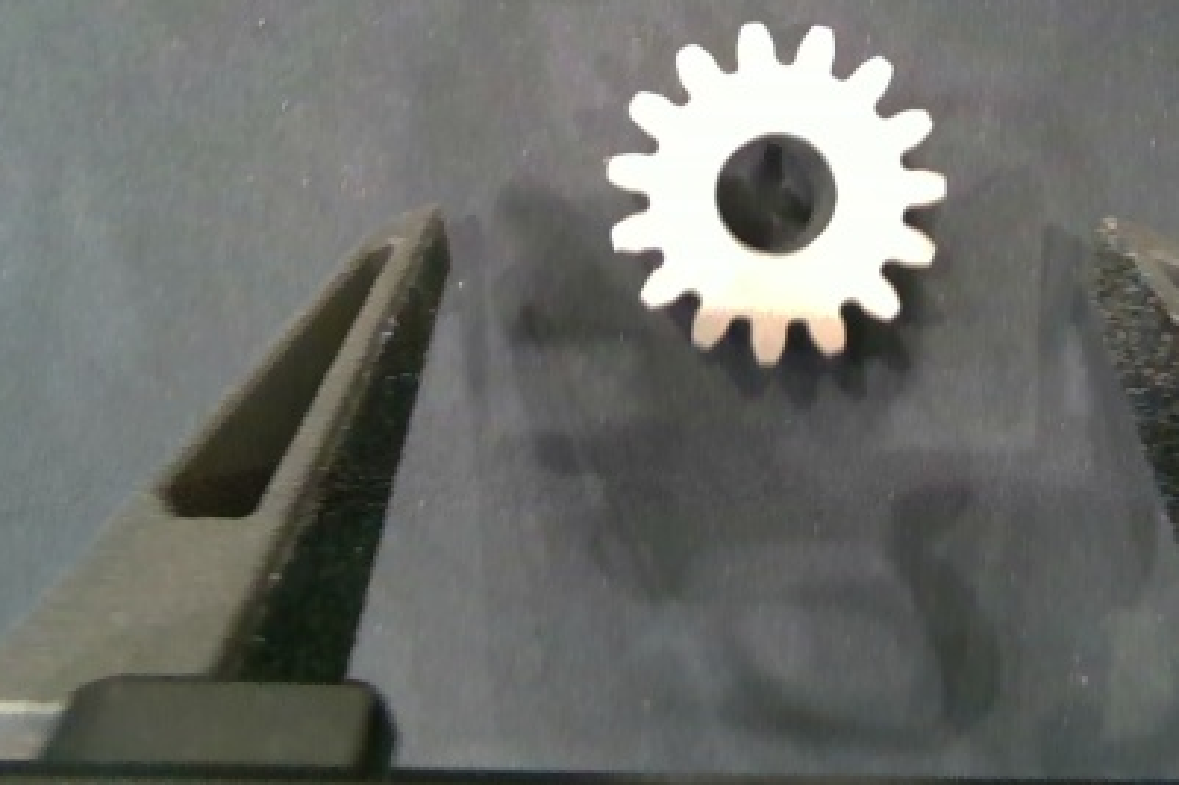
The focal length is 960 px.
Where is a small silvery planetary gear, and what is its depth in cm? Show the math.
Location: (777, 107)
Edge pixels: (762, 23), (789, 328)
Size in pixels = √((789 − 762)² + (328 − 23)²) = 306 px
Physical size ≈ 3.9 cm
Depth = focal length × physical size ÷ size in pixels = 960 × 3.9 ÷ 306 = 12.2 cm
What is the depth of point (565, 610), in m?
0.15
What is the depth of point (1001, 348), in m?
0.15
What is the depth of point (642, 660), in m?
0.15
